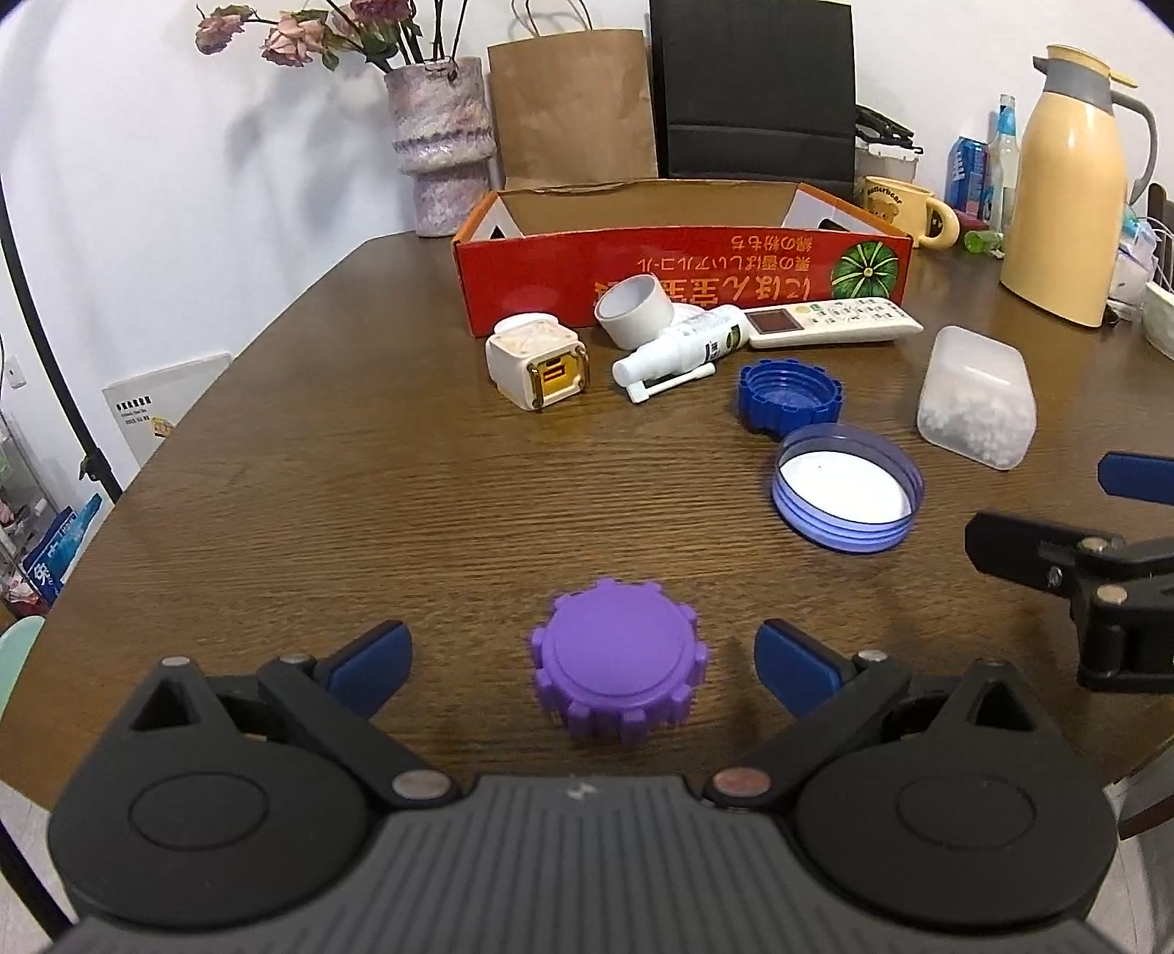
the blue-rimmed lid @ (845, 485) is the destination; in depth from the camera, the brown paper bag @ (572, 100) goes closer
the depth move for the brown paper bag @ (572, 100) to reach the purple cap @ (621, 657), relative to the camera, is closer
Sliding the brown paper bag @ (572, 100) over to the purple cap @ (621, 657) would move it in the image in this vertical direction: down.
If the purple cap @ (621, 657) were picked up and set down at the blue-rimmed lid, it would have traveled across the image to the right.
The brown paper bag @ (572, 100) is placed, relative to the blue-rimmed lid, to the left in this shot.
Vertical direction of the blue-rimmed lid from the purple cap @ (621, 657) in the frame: up
